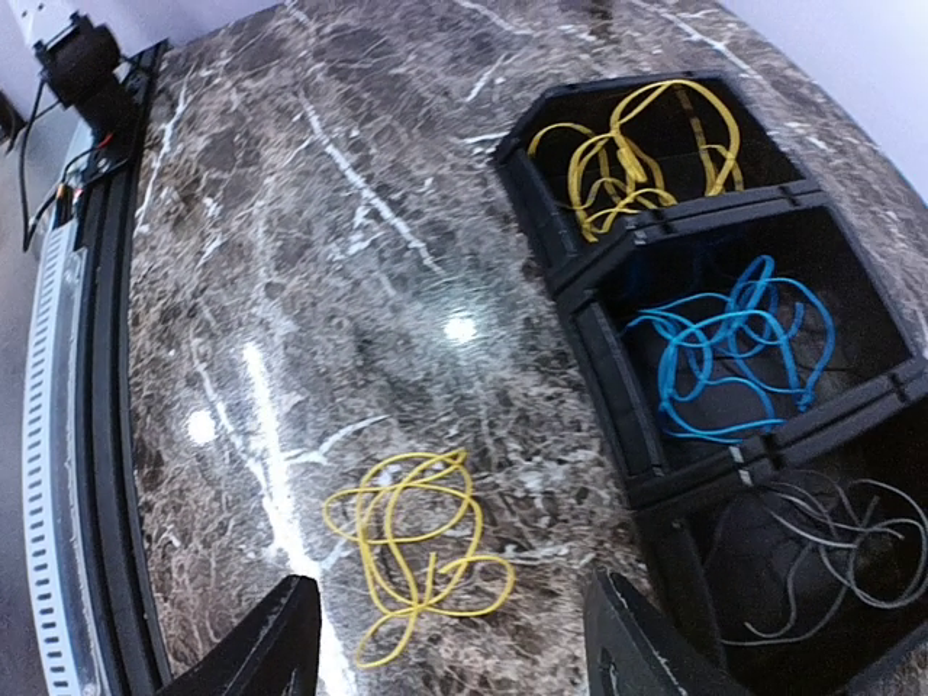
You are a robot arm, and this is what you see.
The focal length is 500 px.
**Question:** Toward which side of the frame must the yellow coil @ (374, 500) be moved to get to the black tray @ (661, 131)? Select left or right.
A: right
B: left
**Answer:** A

**Question:** To drag the black tray @ (661, 131) across to the yellow coil, does it go up or down in the image?
A: down
B: up
**Answer:** A

